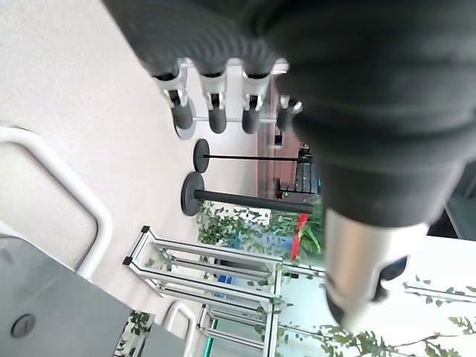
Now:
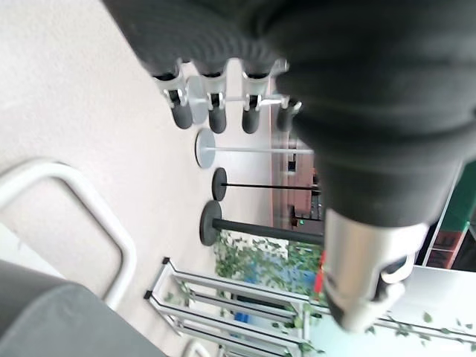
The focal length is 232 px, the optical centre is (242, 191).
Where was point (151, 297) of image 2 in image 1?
[131, 263]
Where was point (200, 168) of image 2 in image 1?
[180, 139]
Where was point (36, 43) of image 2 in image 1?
out of view
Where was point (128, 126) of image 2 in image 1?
[94, 89]
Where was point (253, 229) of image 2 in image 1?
[235, 199]
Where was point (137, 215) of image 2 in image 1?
[112, 184]
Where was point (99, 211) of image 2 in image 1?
[67, 179]
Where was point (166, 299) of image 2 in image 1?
[147, 264]
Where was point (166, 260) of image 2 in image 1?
[145, 229]
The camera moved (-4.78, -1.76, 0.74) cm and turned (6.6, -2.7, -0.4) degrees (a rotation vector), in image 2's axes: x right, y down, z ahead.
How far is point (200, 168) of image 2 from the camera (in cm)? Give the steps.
Same point in image 1: (180, 139)
Lens distortion: small
Corrected for the turn = (180, 139) rotated by (-6.6, 2.7, 0.4) degrees = (193, 167)
Disparity in x = 193 − 200 = -7 px, too small to triangulate
Depth ≈ 131.1 cm
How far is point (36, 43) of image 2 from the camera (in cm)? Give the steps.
Same point in image 1: out of view, so can't triangulate
Depth ≈ 53.6 cm
